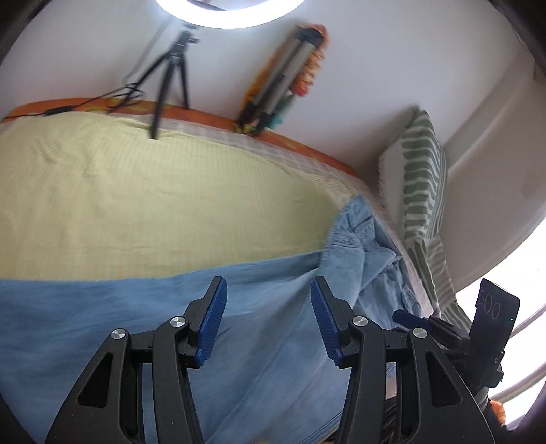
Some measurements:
Query: Depth of point x=375, y=187 from the viewer, in centimeters? Number only.
Result: 81.1
Query: Give the 3D distance separating point x=391, y=89 and point x=285, y=80. [centimeters] Number only.
Result: 46.2
Query: Of point x=340, y=314 and point x=285, y=80, which is a longer way from the camera?
Result: point x=285, y=80
Query: So how far away from us is point x=339, y=216 in this picture, in centimeters? Number only.
Result: 42.7
Query: What is the Euclidean distance between point x=339, y=216 and point x=361, y=221, in centimeters? Number only.
Result: 7.6
